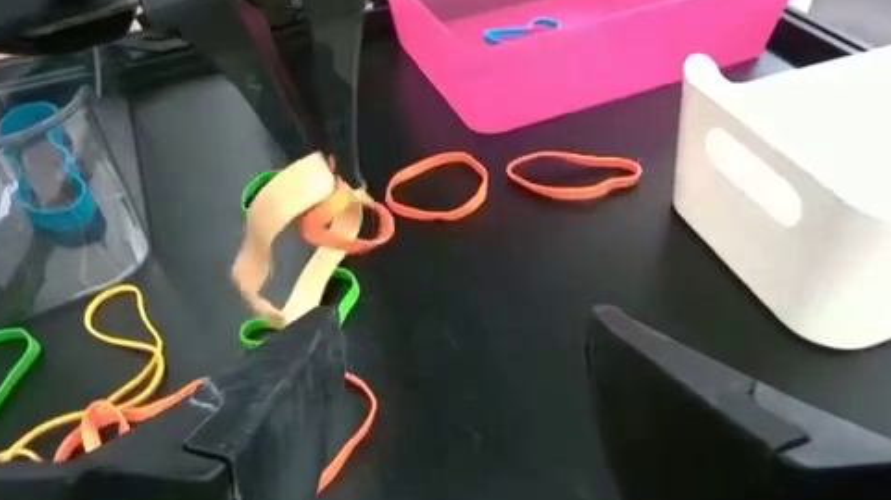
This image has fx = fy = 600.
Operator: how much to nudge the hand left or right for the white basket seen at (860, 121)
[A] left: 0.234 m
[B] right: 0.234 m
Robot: B
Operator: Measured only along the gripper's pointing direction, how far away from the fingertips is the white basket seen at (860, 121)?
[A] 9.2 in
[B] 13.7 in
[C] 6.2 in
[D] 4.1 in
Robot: A
